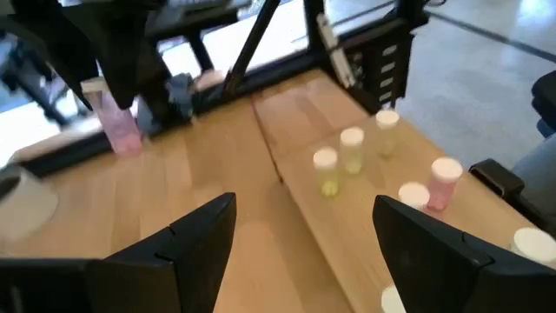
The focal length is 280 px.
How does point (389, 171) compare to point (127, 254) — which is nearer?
point (127, 254)

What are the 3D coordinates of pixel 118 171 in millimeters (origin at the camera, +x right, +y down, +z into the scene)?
(-319, 24, 550)

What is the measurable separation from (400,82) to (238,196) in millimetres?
558

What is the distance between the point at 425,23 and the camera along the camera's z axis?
2.229 ft

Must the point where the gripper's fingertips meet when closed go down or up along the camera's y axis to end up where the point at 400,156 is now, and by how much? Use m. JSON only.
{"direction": "up", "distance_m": 0.024}

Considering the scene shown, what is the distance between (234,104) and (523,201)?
51.5 cm

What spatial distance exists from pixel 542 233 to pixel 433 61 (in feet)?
7.162

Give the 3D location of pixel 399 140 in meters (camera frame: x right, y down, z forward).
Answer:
(0.163, -0.026, 0.386)

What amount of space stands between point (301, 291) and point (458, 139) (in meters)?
1.509

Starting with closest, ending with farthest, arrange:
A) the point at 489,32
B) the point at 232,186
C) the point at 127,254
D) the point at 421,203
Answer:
the point at 127,254
the point at 421,203
the point at 232,186
the point at 489,32

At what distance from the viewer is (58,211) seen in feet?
1.673

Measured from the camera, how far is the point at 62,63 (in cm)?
23.2

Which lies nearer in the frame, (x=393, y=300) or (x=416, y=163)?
(x=393, y=300)

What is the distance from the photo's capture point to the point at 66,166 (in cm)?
59.5

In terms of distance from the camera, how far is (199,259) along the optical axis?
7.2 centimetres

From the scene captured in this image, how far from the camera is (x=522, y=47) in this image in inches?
75.72

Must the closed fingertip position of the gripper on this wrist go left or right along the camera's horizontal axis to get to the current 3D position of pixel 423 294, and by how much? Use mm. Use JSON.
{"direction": "right", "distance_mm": 28}

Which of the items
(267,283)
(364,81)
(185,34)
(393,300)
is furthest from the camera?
(185,34)

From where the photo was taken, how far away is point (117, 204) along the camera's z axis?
0.489 m

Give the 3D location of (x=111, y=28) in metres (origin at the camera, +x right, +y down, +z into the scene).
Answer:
(-0.112, -0.087, 0.185)

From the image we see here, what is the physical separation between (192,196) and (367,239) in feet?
0.949

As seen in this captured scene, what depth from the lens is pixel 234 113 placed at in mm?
599

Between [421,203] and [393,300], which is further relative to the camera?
[421,203]

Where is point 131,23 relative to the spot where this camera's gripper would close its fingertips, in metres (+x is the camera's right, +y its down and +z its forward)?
(-0.116, -0.116, 0.089)

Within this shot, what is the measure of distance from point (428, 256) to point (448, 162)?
23.8 cm

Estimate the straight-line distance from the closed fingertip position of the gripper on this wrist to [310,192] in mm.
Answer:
254

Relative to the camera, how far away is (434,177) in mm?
273
